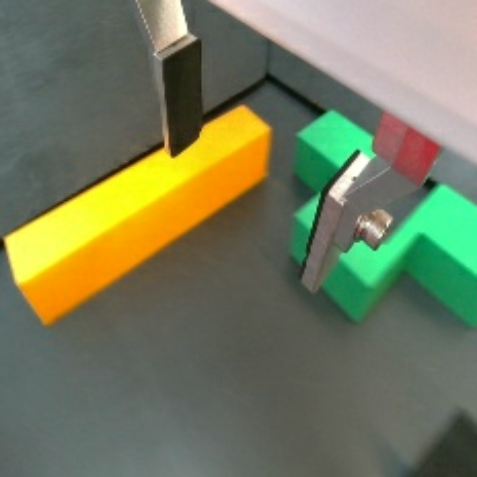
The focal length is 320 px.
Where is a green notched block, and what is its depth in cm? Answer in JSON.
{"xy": [445, 243], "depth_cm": 20.2}
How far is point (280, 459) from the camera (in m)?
0.17
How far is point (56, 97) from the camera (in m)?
0.27
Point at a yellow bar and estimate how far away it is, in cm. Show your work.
Position in the image: (72, 251)
Opposite edges: (18, 286), (263, 123)
Size in pixels = √((263 − 18)² + (286 − 123)²) = 294 px
True size ≈ 19.6 cm
Distance from the camera = focal length × true size / size in pixels = 320 × 19.6 / 294 = 21.3 cm
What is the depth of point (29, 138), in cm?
25.9
